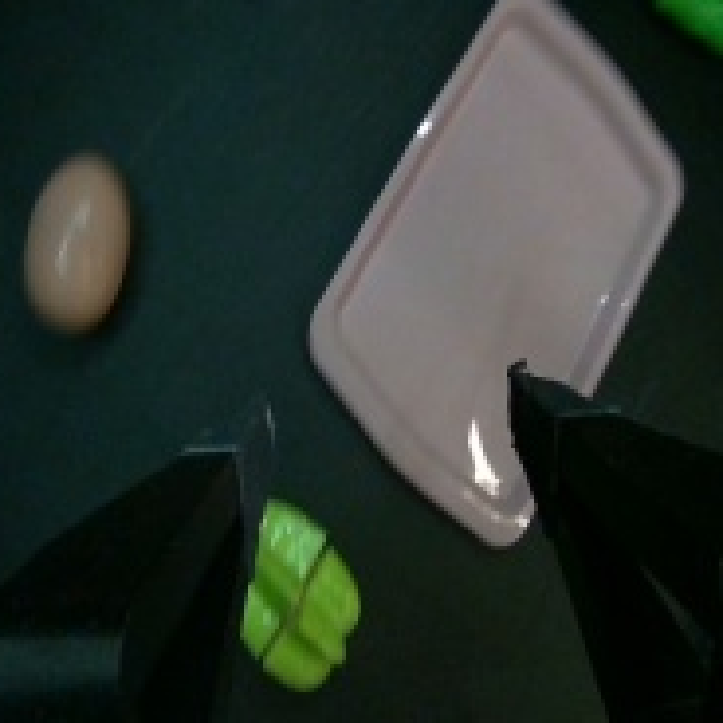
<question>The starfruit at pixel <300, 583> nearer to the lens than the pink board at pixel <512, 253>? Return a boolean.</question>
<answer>True</answer>
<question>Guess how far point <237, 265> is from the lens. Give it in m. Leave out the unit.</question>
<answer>0.301</answer>
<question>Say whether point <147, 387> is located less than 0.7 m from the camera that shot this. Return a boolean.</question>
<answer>True</answer>
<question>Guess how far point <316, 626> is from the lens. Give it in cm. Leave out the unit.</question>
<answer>28.4</answer>
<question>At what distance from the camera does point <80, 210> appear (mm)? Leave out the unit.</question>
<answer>262</answer>
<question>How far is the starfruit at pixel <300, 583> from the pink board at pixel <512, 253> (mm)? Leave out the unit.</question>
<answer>166</answer>
